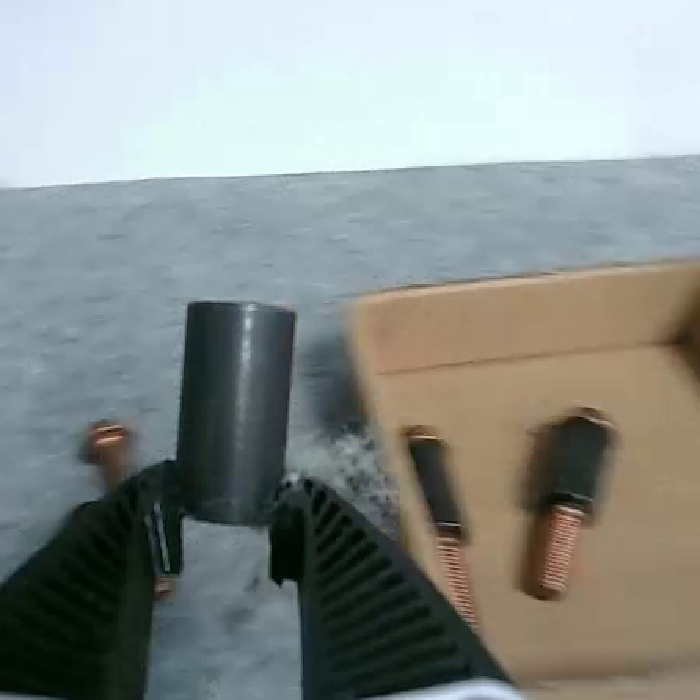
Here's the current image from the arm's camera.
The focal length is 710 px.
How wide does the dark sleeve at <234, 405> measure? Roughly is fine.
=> Roughly 2 centimeters.
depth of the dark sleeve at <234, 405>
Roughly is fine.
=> Maybe 12 centimeters.
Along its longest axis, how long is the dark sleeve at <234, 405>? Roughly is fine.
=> Estimated 4 centimeters.
